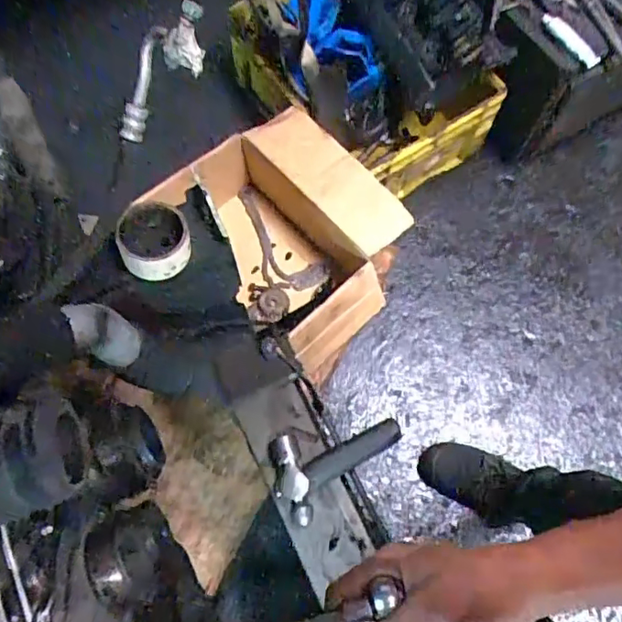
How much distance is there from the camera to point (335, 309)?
3.539 feet

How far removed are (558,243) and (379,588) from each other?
123.5 cm

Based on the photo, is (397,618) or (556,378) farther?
(556,378)

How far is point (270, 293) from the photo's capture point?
1.242 m

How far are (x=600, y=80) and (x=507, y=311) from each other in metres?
0.585

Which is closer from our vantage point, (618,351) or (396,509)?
(396,509)

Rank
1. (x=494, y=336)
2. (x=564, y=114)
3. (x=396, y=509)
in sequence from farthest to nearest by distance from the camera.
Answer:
(x=564, y=114), (x=494, y=336), (x=396, y=509)

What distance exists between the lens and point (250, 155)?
1.154 m

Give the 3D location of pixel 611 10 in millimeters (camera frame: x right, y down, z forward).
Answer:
(614, -614, 1176)

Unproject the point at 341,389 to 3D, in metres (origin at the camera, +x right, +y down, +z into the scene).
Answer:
(0.064, 0.167, 1.220)

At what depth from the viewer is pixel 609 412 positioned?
1225 millimetres

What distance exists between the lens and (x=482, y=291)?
51.67 inches

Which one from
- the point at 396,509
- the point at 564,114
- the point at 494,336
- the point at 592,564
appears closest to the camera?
the point at 592,564

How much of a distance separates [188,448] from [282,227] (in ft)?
1.677

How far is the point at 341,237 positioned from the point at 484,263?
0.390 m

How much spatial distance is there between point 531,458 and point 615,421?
0.208 meters

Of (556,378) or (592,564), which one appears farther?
(556,378)

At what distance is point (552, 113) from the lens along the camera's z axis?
1.409 m

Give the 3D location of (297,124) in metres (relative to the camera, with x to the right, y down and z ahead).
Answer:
(-0.026, -0.354, 1.088)

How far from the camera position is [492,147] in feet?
4.723

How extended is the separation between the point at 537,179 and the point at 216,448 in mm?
1065

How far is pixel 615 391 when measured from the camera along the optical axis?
1.241 m

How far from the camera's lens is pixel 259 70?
1.256 meters
